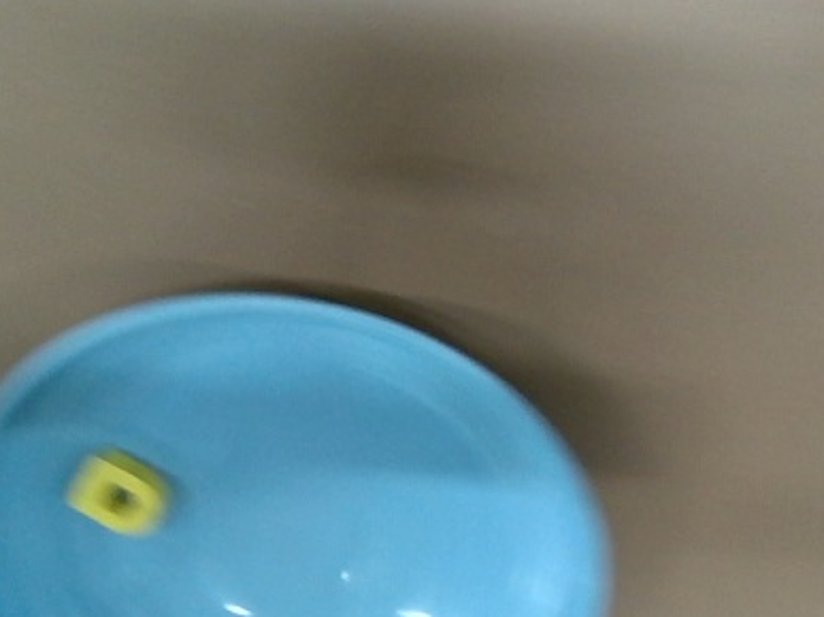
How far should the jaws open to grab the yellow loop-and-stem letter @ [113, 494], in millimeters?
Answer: 29 millimeters
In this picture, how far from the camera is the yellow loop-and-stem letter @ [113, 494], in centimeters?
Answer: 26.1 centimeters
